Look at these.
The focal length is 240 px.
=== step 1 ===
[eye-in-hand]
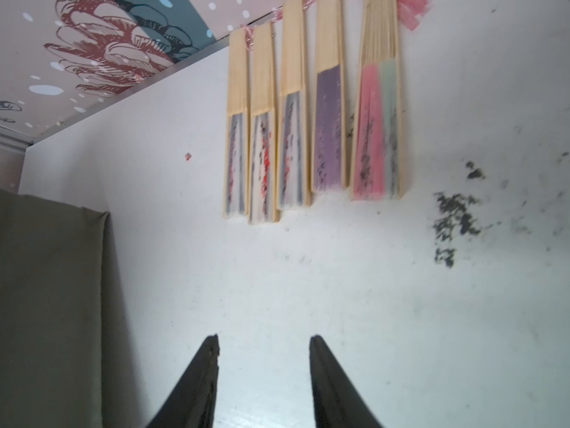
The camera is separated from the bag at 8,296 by 8.3 inches.
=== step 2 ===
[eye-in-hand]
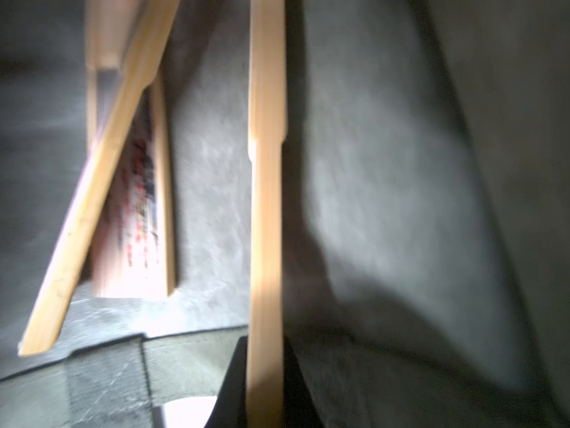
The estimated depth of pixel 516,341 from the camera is 3.7 inches.
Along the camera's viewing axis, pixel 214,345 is 4.3 inches out.
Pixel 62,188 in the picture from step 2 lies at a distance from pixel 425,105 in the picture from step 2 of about 6.8 inches.
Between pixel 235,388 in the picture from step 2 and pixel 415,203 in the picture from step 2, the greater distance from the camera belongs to pixel 415,203 in the picture from step 2.
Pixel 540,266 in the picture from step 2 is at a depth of 3.7 inches.
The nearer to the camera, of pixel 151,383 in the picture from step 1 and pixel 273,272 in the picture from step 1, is pixel 273,272 in the picture from step 1.
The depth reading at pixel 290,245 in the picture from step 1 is 8.6 inches.
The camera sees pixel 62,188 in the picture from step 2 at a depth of 4.5 inches.
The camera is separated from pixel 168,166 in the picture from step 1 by 11.9 inches.
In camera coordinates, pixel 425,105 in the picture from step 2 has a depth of 3.9 inches.
